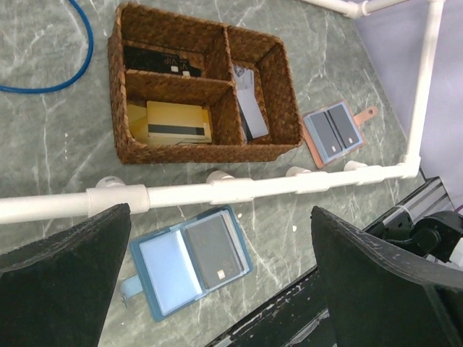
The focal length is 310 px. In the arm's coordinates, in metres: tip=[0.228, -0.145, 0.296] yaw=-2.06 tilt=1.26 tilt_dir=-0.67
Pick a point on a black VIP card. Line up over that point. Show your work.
Black VIP card: pixel (142, 59)
Where the gripper would land: (117, 253)
Gap right in the image ≈ -0.002 m
Gap up in the image ≈ 0.278 m
Image right, in the arm's axes = (cos(yaw), sin(yaw)) = (cos(-2.06), sin(-2.06)) = (-0.470, -0.883)
Image up, in the arm's axes = (-sin(yaw), cos(yaw)) = (0.883, -0.470)
Move = gap right * image right + gap up * image up = -0.002 * (-0.470, -0.883) + 0.278 * (0.883, -0.470) = (0.246, -0.129) m
Target = tip + move = (0.228, -0.145) + (0.246, -0.129) = (0.474, -0.274) m
Distance to move = sqrt(0.246^2 + (-0.129)^2) = 0.278 m
Lined up before the move (within 0.02 m)? 0.278 >= 0.02, so no
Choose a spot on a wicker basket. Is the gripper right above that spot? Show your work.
Wicker basket: pixel (216, 45)
Where the gripper would land: (117, 253)
Gap right in the image ≈ 0.096 m
Gap up in the image ≈ 0.307 m
Image right, in the arm's axes = (cos(yaw), sin(yaw)) = (cos(-2.06), sin(-2.06)) = (-0.470, -0.883)
Image up, in the arm's axes = (-sin(yaw), cos(yaw)) = (0.883, -0.470)
Move = gap right * image right + gap up * image up = 0.096 * (-0.470, -0.883) + 0.307 * (0.883, -0.470) = (0.226, -0.229) m
Target = tip + move = (0.228, -0.145) + (0.226, -0.229) = (0.454, -0.374) m
Distance to move = sqrt(0.226^2 + (-0.229)^2) = 0.322 m
Lined up (within 0.02 m)? 0.322 >= 0.02, so no
